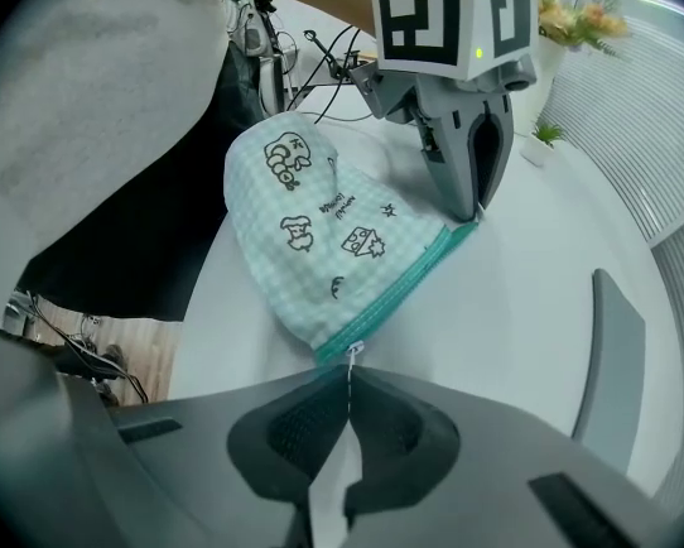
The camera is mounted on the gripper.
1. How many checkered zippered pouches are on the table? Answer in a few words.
Just one.
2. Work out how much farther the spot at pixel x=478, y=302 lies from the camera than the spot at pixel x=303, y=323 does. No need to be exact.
21 millimeters
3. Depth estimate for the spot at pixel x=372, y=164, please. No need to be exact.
212 millimeters
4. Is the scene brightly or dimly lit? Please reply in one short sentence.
The scene is brightly lit.
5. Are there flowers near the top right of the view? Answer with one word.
Yes
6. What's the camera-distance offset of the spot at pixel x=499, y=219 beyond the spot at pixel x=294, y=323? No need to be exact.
57 millimeters
